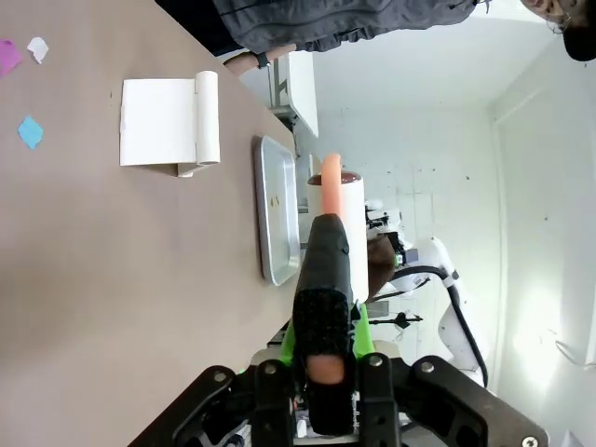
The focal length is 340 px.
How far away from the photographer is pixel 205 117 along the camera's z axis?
342 mm

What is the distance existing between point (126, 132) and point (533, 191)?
330.8 cm

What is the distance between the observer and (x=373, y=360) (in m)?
0.105

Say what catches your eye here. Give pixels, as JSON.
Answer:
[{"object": "roller", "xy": [345, 224]}]

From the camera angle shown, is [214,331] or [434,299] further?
[434,299]

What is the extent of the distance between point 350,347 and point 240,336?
1.817 feet

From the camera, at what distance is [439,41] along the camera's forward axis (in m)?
2.368

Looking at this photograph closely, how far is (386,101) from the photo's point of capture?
363.8cm

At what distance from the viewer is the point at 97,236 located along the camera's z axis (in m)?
0.284

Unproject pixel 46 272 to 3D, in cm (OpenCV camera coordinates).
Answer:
(-21.3, 2.6, 21.8)

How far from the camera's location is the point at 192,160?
35.0 centimetres

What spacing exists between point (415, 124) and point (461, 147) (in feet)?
2.005

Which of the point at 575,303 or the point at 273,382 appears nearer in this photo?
the point at 273,382

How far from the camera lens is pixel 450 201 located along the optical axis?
364.5 centimetres

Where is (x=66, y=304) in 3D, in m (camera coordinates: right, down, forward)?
(-0.208, 0.055, 0.238)

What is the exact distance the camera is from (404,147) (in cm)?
376.6

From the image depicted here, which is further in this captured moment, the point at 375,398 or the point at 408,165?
the point at 408,165

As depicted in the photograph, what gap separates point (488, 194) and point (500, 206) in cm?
20.4
